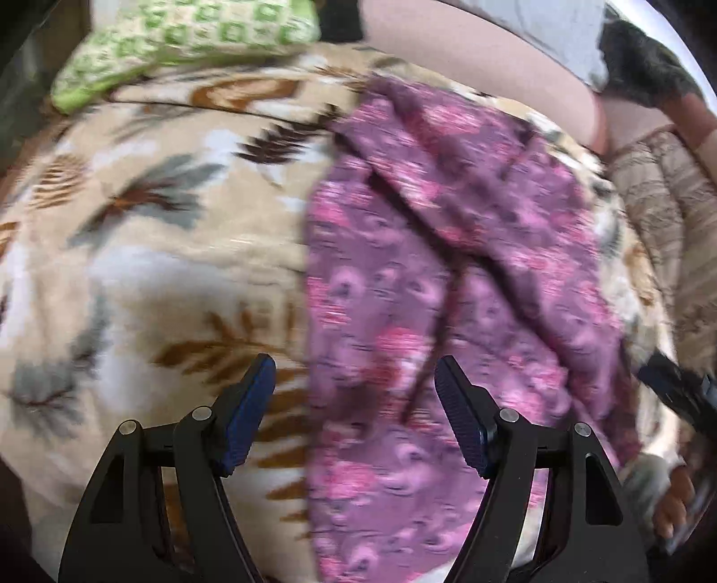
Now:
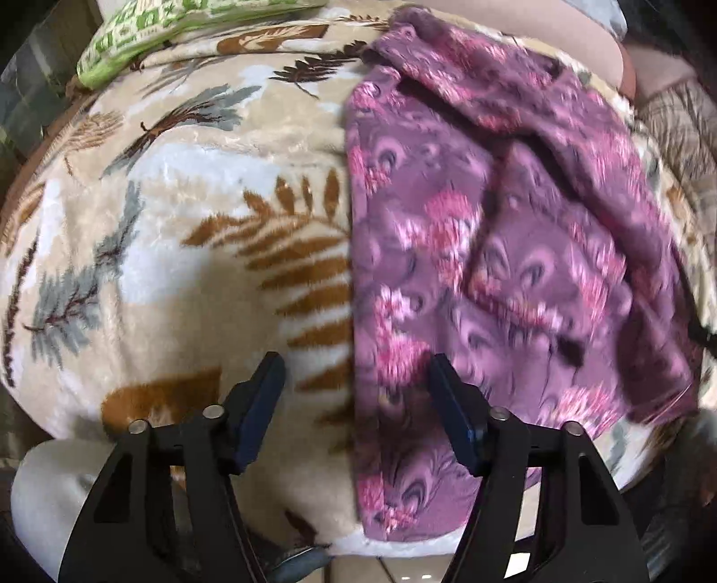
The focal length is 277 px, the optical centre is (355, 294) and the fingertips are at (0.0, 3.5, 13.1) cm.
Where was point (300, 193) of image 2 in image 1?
[259, 320]
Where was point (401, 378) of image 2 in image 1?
[347, 494]
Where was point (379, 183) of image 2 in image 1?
[333, 322]
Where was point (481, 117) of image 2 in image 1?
[442, 231]
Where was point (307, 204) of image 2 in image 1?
[266, 332]
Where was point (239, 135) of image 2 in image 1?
[198, 244]
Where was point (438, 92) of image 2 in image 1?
[401, 194]
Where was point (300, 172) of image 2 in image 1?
[259, 294]
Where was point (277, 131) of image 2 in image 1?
[236, 239]
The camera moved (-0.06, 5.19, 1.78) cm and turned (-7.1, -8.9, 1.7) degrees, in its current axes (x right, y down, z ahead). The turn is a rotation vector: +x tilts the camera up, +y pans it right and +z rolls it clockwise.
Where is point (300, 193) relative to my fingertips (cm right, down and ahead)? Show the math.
In image 1: (259, 320)
Lens distortion: too large to triangulate
Depth: about 14.4 cm
Right of the camera: about -3.0 cm
Down from the camera: about -5.6 cm
Offset = (right, down, depth) - fingertips = (-3.0, -5.6, 14.4) - (0.0, 3.5, 13.1) = (-3.0, -9.1, 1.3) cm
Is that point where the fingertips would close? no
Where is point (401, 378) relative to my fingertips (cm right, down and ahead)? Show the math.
In image 1: (347, 494)
Lens distortion: too large to triangulate
Depth: about 10.6 cm
Right of the camera: about 1.9 cm
Down from the camera: about 3.4 cm
Offset = (right, down, depth) - fingertips = (1.9, 3.4, 10.6) - (0.0, 3.5, 13.1) = (1.9, -0.1, -2.5) cm
Is that point where the fingertips would close? yes
